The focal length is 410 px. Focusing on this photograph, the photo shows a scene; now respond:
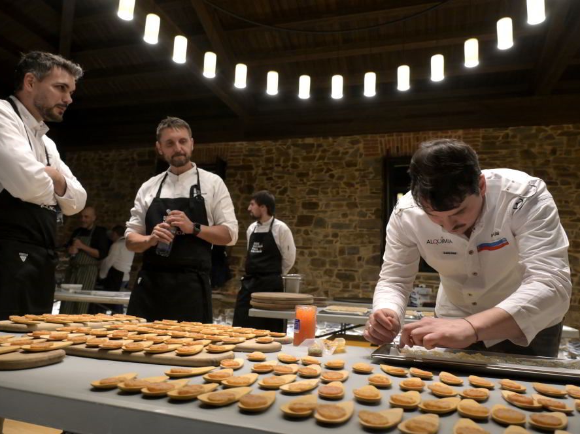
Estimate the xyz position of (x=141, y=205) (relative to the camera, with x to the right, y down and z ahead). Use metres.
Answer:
(-0.83, -0.07, 2.27)

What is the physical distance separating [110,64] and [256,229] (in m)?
3.57

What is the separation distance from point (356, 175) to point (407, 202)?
4.71m

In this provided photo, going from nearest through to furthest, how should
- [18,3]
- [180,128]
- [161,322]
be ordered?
[161,322] → [180,128] → [18,3]

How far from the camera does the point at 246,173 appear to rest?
675 cm

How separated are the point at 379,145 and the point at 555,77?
7.52 ft

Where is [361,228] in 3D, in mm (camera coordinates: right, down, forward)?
(1052, 174, 6024)

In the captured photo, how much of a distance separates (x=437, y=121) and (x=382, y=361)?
5407mm

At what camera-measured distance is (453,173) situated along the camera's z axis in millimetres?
1178

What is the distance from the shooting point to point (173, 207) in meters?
2.17

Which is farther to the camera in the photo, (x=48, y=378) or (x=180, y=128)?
(x=180, y=128)

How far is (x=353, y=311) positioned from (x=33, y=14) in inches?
211

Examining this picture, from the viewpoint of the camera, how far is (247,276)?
4.31 metres

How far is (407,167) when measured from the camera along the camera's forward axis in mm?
6167

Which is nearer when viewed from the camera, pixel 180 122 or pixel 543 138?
pixel 180 122

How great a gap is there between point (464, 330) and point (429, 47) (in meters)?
4.85

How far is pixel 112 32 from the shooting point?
5.40 metres

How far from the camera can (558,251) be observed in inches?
46.3

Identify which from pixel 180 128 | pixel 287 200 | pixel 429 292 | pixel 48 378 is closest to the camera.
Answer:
pixel 48 378

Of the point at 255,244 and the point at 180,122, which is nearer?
the point at 180,122

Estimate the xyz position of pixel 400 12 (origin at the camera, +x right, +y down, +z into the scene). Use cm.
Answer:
(122, -227, 451)

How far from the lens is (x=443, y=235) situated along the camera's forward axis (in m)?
1.43

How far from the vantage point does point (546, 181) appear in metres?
5.52
